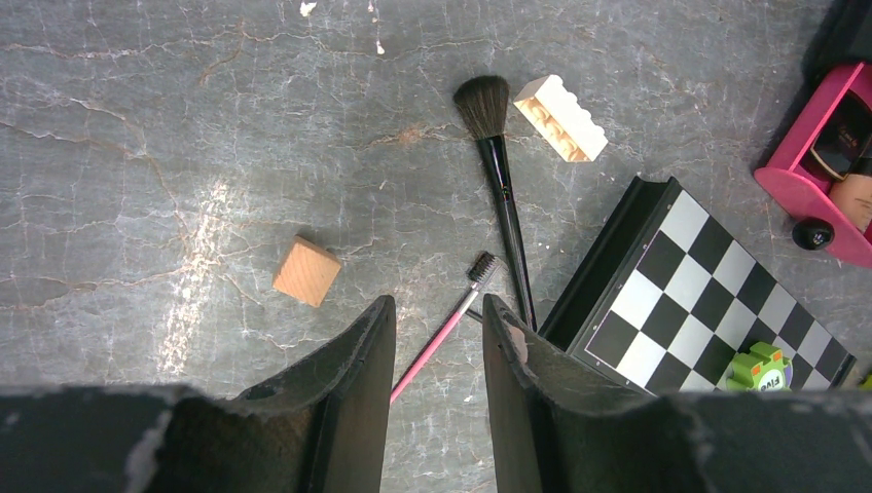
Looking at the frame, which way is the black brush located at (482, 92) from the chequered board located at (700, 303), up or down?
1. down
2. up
2
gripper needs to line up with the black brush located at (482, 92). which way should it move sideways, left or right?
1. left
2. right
2
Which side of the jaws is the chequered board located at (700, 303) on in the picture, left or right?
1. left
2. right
2
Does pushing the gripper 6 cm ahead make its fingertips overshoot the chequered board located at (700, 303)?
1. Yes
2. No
2
